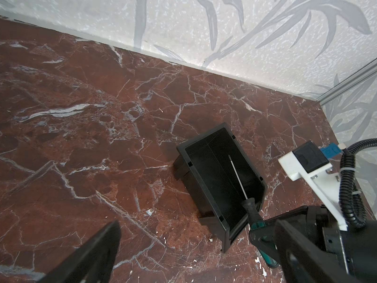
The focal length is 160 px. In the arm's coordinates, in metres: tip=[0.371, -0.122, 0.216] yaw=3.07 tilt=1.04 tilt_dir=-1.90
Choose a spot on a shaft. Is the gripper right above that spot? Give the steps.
Shaft: at (238, 178)
Spot straight below the gripper: (146, 236)
Error right in the image ≈ 0.171 m
Error up in the image ≈ 0.099 m
Image right, in the arm's axes = (cos(yaw), sin(yaw)) = (cos(3.07), sin(3.07)) = (-0.997, 0.072)
Image up, in the arm's axes = (-sin(yaw), cos(yaw)) = (-0.072, -0.997)
Move = error right × image right + error up × image up = 0.171 × (-0.997, 0.072) + 0.099 × (-0.072, -0.997) = (-0.178, -0.086) m
Goal = tip + move = (0.371, -0.122) + (-0.178, -0.086) = (0.193, -0.208) m
Length of the move = √((-0.178)² + (-0.086)²) = 0.198 m
Lined up (within 0.02 m)? 0.198 ≥ 0.02, so no
